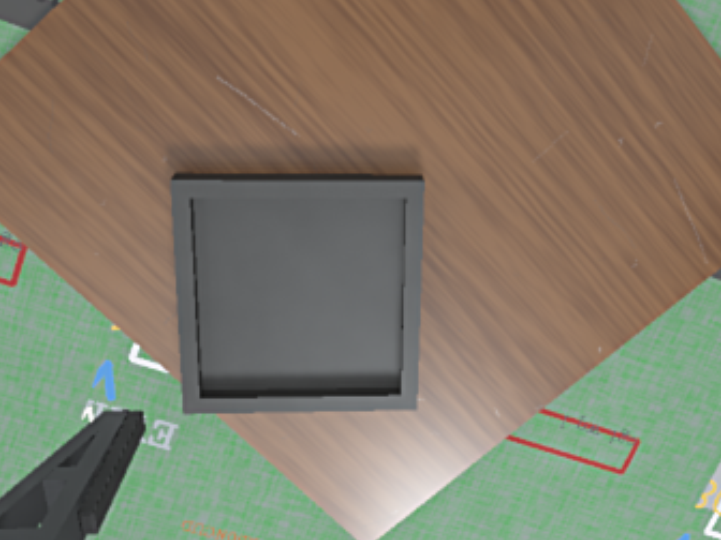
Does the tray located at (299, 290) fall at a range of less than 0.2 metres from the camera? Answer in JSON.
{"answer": false}
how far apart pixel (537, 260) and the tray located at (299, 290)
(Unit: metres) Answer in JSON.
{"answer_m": 0.104}
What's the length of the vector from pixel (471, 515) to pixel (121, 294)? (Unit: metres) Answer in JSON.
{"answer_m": 0.195}
